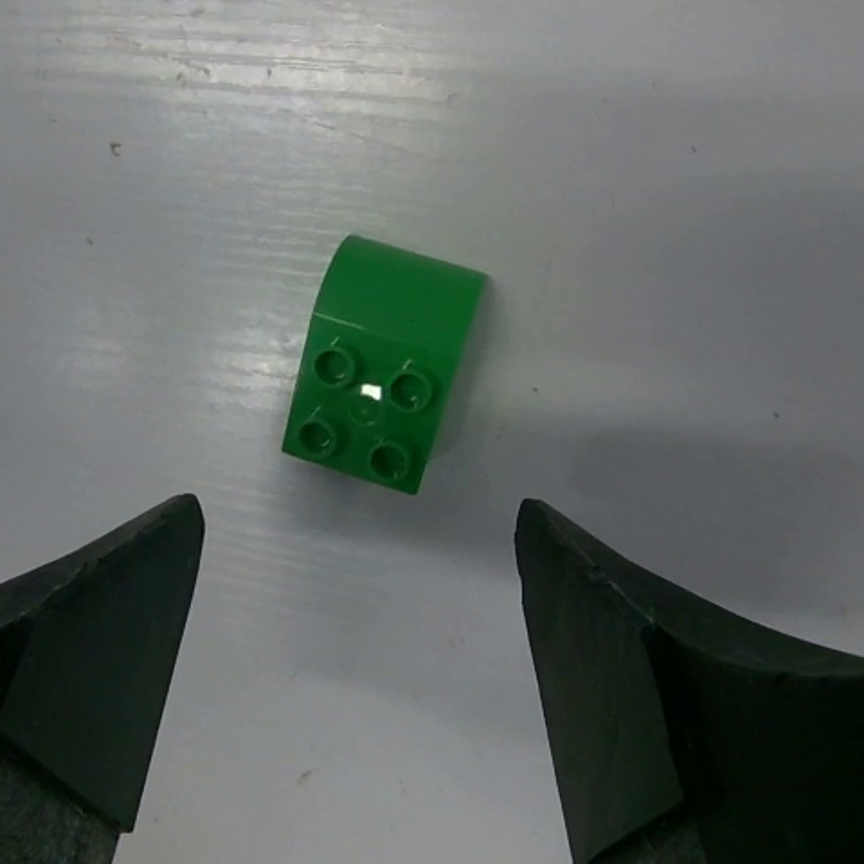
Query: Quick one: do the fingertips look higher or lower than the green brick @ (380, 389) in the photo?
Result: Lower.
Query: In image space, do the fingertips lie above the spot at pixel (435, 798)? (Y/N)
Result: Y.
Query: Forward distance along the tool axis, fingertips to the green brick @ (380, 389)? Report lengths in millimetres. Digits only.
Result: 18
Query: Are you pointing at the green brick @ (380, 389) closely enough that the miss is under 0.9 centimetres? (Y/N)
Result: N.
